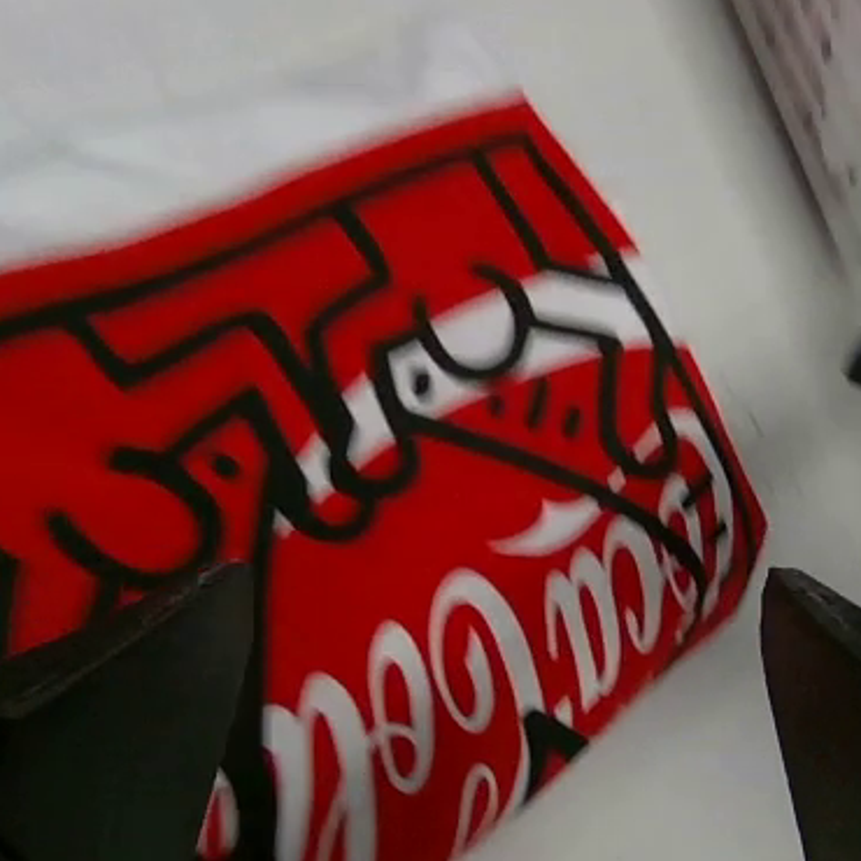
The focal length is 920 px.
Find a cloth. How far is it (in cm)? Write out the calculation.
Location: (394, 382)
Endpoints: (144, 237), (506, 815)
Size in the image = sqrt((506 - 144)^2 + (815 - 237)^2) = 682 px
Physical size ≈ 18.4 cm
Distance = focal length * physical size / size in the image = 920 * 18.4 / 682 = 24.8 cm
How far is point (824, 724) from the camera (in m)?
0.115
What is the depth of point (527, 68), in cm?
35.9
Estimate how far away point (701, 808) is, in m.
0.343
